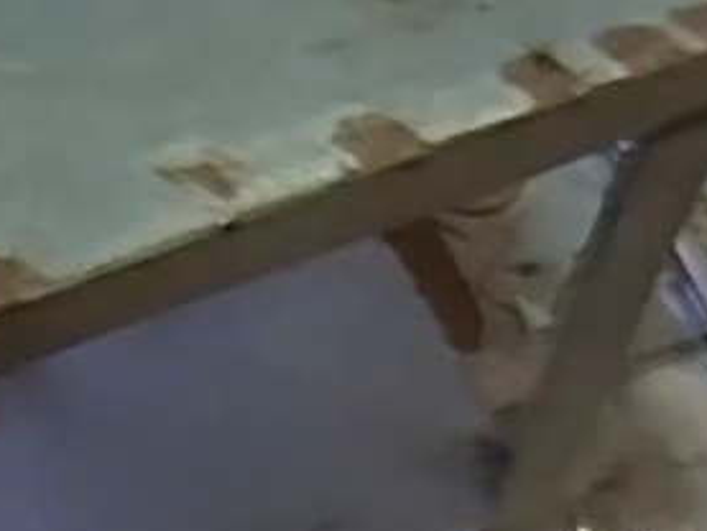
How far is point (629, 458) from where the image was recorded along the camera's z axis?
3.788 ft

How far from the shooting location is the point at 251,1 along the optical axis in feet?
2.006

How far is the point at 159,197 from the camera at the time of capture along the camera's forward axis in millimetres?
565

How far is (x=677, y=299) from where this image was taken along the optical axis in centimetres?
118.2

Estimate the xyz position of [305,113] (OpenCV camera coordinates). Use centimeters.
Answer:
(-1.6, -5.0, 58.9)

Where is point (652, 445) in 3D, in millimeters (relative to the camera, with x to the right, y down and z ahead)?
(183, 111, 1154)

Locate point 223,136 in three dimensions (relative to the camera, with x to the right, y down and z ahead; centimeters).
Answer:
(-4.2, -4.2, 58.0)

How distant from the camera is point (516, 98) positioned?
602 millimetres

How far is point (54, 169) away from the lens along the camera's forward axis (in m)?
0.563

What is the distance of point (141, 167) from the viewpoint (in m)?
0.569

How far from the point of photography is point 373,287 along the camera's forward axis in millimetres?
1048

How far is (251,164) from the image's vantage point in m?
0.575

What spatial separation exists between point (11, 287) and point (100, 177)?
4.7 cm

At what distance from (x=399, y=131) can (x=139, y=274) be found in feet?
0.326
